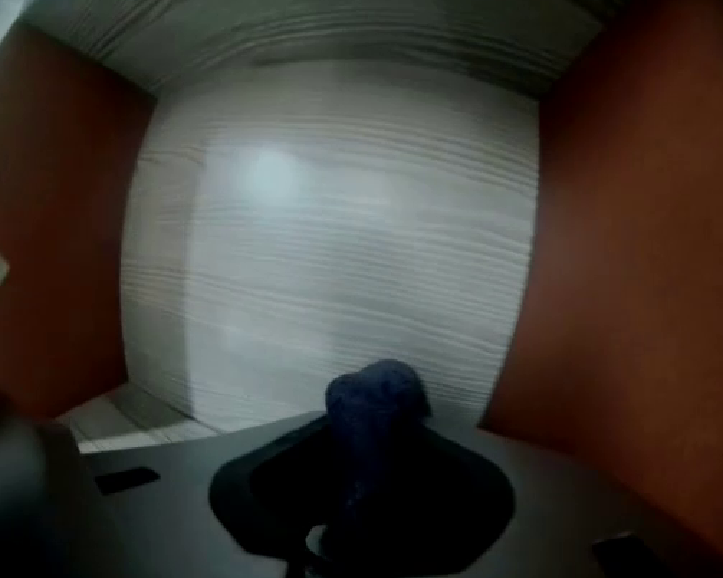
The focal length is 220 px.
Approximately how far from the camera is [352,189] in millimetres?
95

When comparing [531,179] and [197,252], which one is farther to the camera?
[197,252]

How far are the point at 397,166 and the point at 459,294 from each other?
6.5 centimetres

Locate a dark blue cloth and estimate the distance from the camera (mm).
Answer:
[375, 409], 92 mm

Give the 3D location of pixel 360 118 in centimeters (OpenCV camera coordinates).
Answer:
(-0.1, -8.3, 9.2)

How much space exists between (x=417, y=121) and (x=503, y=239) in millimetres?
70

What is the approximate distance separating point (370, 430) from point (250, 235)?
0.359 ft

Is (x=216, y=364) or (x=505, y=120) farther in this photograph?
(x=216, y=364)

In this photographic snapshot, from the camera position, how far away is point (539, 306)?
84 millimetres

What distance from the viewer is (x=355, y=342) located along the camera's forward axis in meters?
0.101

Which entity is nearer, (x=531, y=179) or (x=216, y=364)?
(x=531, y=179)

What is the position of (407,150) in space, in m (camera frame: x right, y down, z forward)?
(0.021, -0.065, 0.091)

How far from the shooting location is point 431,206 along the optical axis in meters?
0.092

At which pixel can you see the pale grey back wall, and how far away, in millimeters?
(338, 227), 97 millimeters

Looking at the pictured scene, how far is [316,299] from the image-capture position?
3.98 inches

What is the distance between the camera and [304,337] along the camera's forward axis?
103 millimetres

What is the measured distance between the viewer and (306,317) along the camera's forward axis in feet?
0.336

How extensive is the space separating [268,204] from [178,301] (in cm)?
8.2

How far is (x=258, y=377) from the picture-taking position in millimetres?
108
